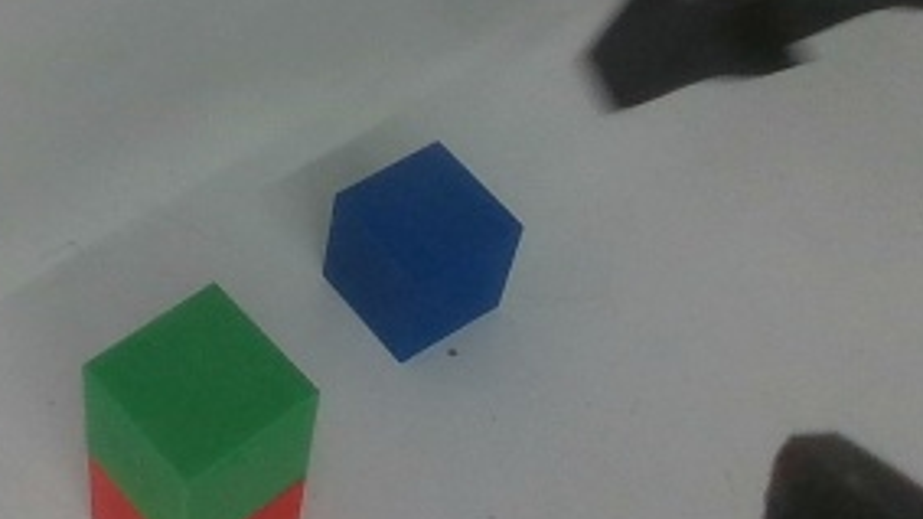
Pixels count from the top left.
Viewing this image upside down (turned, not mirrored), which side of the blue cube at (428, 233) is the green cube at (203, 396) on, left or right?
Answer:
right
Looking through the camera, which side of the green cube at (203, 396) does the blue cube at (428, 233) sit on, left or right?
Answer:
right
